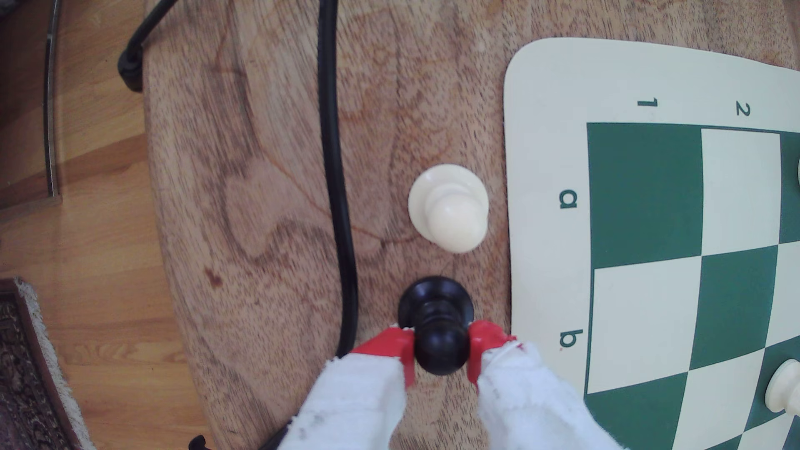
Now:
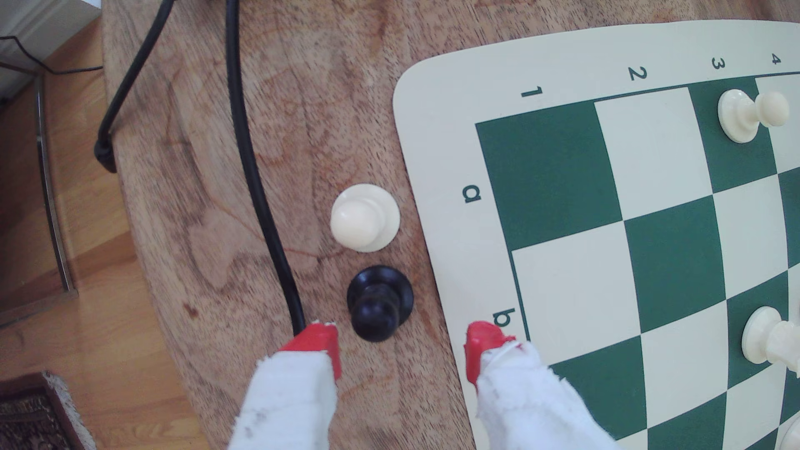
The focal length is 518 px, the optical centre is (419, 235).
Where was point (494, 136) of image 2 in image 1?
[603, 140]
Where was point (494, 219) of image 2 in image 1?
[584, 231]
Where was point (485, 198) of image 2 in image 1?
[580, 207]
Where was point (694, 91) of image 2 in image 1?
[784, 140]
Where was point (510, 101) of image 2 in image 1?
[625, 107]
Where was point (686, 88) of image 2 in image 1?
[779, 135]
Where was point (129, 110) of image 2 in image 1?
[173, 21]
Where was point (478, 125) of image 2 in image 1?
[589, 125]
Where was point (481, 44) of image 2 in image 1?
[606, 37]
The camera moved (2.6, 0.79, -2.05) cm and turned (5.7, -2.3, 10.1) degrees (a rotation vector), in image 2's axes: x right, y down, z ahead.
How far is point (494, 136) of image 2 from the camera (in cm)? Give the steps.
Match in image 1: (603, 140)
Lens distortion: too large to triangulate
Estimated depth ~ 13.9 cm
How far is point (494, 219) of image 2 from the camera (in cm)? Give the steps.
Match in image 1: (584, 231)
Lens distortion: small
Corrected for the turn = (584, 231) rotated by (-5.7, 2.3, -10.1) degrees = (609, 251)
Disparity in x = 609 - 494 = 115 px
Pixels from centre = 609 - 419 = 190 px
Depth = (focal length * move right - pixels from centre * move ahead) / disparity = (518 * 2.6 - 190 * (-2.05)) / 115 = (1346.8 - (-389.5)) / 115 = 1736.3 / 115 = 15.1 cm
